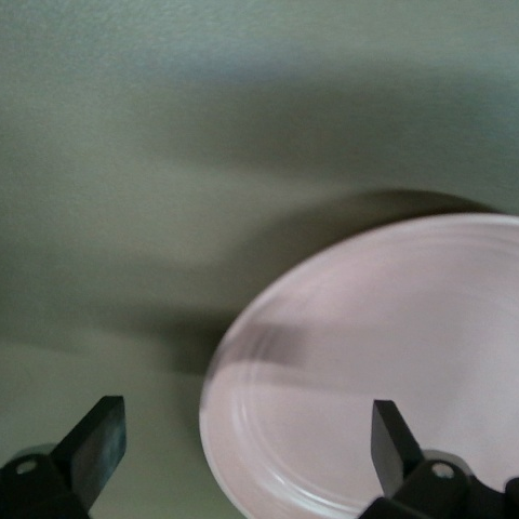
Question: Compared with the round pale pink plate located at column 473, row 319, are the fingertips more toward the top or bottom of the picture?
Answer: bottom

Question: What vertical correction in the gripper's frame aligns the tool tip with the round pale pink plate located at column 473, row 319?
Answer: 1.5 inches up

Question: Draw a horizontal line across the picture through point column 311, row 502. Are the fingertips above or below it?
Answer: above

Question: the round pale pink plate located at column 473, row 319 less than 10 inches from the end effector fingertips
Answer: yes

